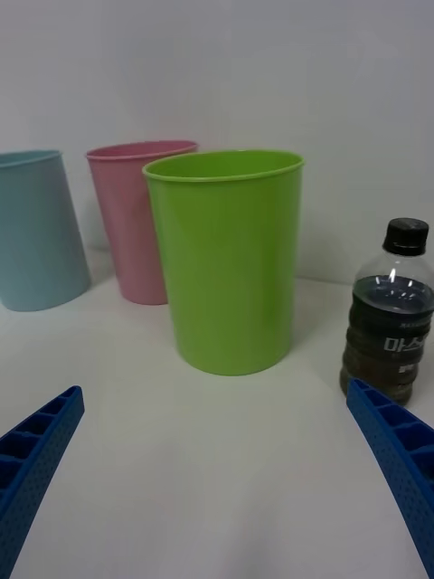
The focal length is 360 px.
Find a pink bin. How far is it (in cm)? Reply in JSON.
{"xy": [122, 194], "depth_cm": 46.6}
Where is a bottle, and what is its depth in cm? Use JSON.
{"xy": [392, 308], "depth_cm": 29.0}
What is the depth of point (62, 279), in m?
0.56
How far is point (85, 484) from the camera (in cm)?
29.6
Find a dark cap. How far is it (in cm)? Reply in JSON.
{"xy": [402, 236], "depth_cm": 27.6}
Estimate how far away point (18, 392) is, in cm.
39.8
